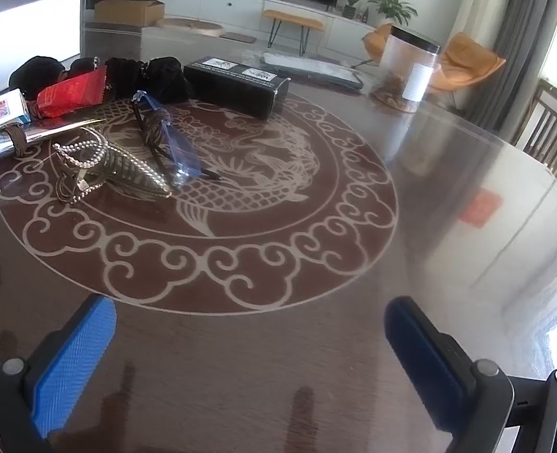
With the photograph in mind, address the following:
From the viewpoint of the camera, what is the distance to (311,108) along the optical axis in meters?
0.36

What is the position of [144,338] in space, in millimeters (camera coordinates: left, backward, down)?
(61, -134, 53)

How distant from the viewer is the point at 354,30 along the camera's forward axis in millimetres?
2267

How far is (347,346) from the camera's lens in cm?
15.9

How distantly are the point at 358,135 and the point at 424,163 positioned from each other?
0.274 ft

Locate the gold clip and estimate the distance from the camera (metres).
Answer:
(107, 170), 0.190 metres

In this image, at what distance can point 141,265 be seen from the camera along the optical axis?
0.16 m

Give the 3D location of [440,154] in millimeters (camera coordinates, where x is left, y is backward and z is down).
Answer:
(-210, -367, -88)

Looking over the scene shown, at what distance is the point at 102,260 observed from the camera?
0.16 meters

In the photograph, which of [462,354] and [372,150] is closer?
[462,354]

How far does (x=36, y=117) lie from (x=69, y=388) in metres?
0.24

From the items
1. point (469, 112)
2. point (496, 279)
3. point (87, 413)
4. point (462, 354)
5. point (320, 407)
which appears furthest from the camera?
point (469, 112)

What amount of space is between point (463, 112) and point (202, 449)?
2820 millimetres

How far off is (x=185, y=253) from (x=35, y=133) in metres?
0.16

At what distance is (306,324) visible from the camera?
16.3 cm

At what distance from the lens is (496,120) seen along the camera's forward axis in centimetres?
198.1

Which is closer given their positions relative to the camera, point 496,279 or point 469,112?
point 496,279

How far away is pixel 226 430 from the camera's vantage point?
0.12 metres
